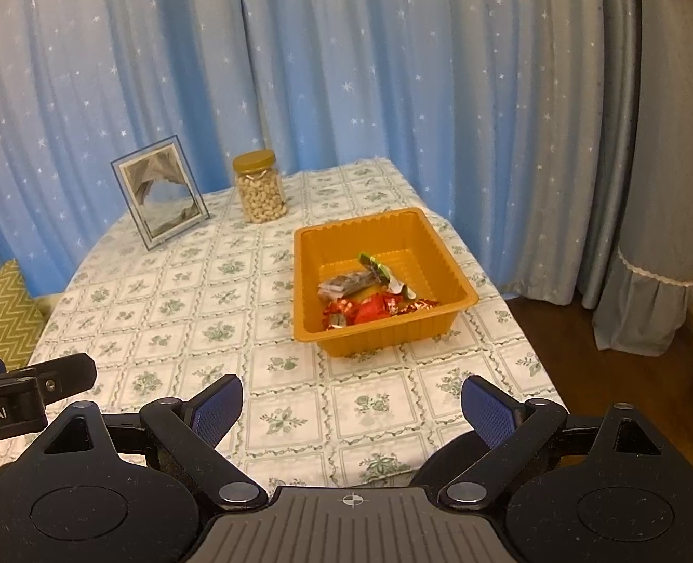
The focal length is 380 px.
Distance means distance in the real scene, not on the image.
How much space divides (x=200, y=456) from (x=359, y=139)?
3.573 feet

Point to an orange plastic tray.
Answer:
(312, 250)

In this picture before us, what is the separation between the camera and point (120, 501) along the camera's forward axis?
48 mm

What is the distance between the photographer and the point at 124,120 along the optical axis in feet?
3.042

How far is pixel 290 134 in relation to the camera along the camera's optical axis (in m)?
1.050

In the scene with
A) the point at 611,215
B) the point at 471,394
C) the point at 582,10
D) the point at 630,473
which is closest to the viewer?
the point at 630,473

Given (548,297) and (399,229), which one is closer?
(399,229)

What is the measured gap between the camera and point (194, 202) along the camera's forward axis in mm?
850

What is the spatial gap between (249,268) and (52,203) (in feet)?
2.885

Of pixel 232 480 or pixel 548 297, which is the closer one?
pixel 232 480

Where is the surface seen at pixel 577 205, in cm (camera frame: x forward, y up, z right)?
(124.4, 28.5, 85.5)

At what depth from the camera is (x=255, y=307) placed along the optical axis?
59.4 cm

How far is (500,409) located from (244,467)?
1.134 feet

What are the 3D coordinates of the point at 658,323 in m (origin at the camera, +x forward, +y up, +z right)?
(1.117, -0.155, 1.179)

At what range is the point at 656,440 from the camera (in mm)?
60

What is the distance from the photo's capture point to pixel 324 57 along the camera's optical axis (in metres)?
0.932

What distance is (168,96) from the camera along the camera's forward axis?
3.046 ft

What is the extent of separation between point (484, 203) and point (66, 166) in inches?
53.19
